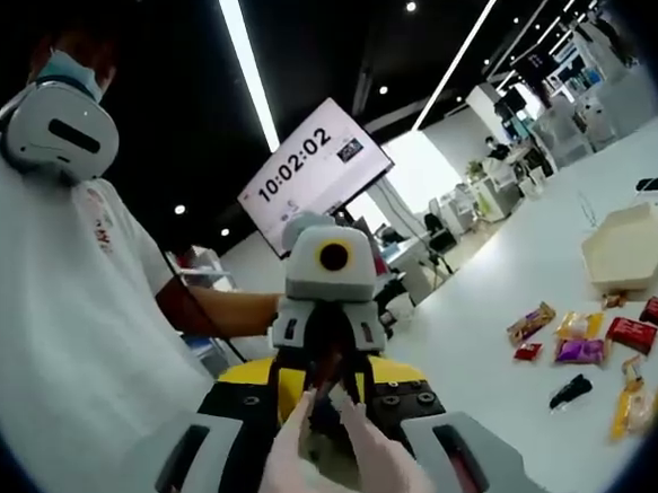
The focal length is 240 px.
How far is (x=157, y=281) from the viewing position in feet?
1.053

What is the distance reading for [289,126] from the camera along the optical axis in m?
3.124

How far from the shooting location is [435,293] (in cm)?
71.1

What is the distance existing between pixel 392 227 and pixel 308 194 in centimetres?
405.9

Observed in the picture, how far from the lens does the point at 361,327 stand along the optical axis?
0.556 ft

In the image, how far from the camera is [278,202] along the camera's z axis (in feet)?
3.120

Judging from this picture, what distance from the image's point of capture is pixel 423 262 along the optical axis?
7.752ft

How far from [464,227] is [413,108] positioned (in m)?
2.690

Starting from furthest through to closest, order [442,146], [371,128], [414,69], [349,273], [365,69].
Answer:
1. [442,146]
2. [371,128]
3. [414,69]
4. [365,69]
5. [349,273]

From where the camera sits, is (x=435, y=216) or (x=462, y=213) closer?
(x=435, y=216)

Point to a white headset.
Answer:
(58,132)

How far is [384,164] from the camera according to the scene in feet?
2.515

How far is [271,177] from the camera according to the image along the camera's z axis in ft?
3.059

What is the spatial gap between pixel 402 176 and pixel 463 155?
5.422 ft

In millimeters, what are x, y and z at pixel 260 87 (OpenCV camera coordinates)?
(-580, -1373, 1657)

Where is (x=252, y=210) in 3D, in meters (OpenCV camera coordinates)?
(-0.338, -0.160, 1.010)

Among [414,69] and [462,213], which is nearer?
[414,69]

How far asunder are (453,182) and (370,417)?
5.654 m
